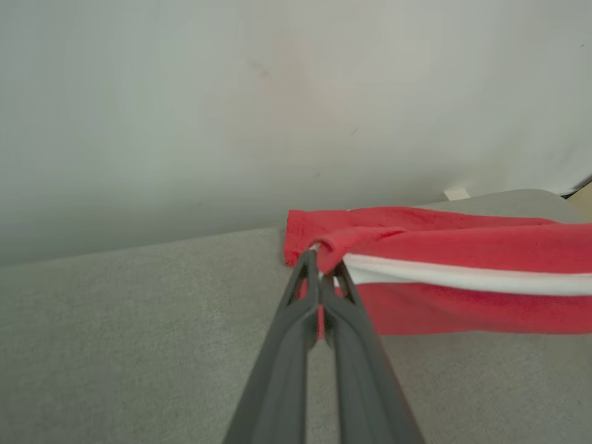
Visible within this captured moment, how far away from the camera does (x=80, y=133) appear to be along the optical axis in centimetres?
30.0

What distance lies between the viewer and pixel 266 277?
29.1 cm

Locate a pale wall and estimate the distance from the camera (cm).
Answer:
(287,92), 32.7 cm

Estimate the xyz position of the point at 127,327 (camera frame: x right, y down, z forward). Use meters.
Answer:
(-0.131, 0.083, 0.242)

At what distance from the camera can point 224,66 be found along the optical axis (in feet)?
0.93

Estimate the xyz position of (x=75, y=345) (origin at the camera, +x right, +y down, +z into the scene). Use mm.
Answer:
(-162, 91, 227)

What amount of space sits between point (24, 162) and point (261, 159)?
24.8 cm

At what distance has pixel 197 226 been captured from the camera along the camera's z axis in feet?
1.57

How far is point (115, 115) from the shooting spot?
29.5 centimetres

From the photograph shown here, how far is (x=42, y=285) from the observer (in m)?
0.25

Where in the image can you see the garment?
[502,246]

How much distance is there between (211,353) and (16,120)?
0.27m

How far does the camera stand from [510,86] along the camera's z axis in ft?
1.35

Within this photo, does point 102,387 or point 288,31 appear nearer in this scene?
point 102,387

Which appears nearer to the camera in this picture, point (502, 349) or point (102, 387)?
point (102, 387)

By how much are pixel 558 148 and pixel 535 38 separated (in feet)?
1.23

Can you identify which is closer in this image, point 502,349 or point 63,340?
point 63,340

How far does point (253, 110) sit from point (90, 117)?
156 millimetres

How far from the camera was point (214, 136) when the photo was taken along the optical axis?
34.9 cm
